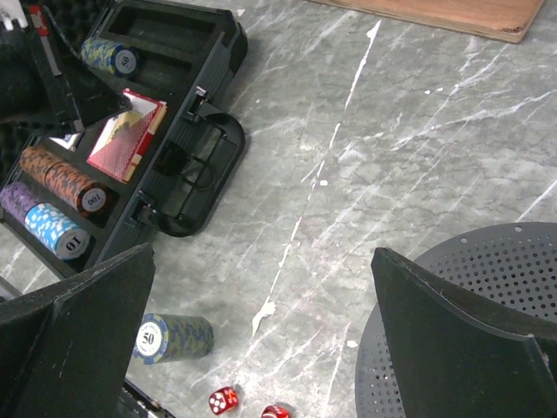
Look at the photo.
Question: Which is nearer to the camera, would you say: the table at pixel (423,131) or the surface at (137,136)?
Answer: the table at pixel (423,131)

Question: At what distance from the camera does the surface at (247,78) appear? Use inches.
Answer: ~16.8 in

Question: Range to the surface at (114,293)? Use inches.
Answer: ~4.5 in

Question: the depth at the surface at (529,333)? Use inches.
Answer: ~2.6 in

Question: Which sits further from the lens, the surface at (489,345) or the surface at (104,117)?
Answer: the surface at (104,117)

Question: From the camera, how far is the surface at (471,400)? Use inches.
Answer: ~2.9 in

